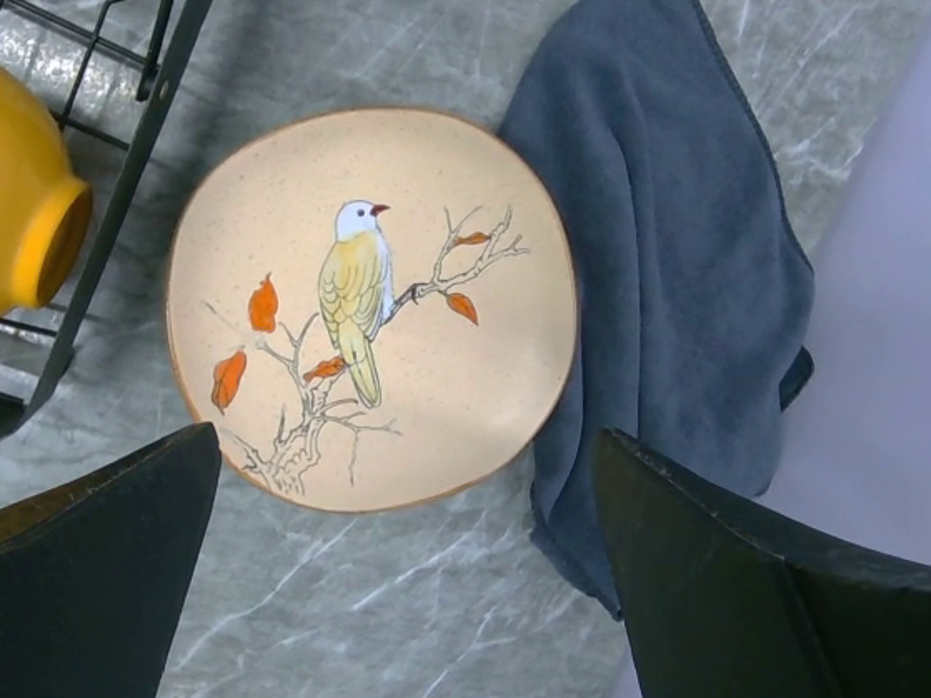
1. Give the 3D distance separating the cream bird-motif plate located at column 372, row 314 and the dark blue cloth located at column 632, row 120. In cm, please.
16.7 cm
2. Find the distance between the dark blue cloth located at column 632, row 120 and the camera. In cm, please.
33.6 cm
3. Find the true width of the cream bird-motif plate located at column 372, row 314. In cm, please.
19.6 cm
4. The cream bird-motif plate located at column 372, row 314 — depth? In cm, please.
33.3 cm
